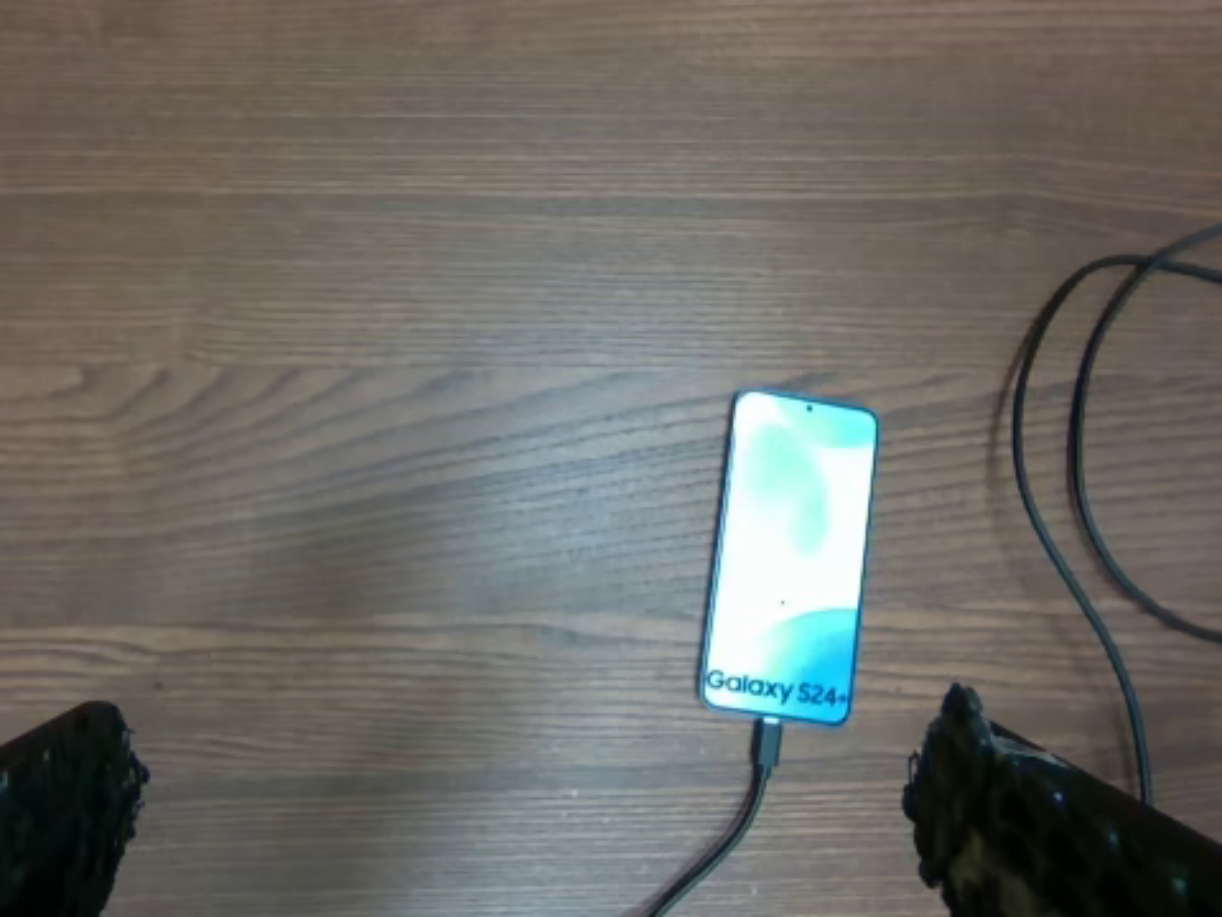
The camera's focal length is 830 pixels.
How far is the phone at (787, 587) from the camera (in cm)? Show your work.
Real span ≈ 15.8 cm
Edges: (772, 718), (811, 399)
Span in the image = sqrt((811 - 772)^2 + (718 - 399)^2) = 321 px
Depth = focal length * real span / span in the image = 830 * 15.8 / 321 = 40.9 cm
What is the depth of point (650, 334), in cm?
42.3
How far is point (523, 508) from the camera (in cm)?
40.5
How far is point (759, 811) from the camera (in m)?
0.398
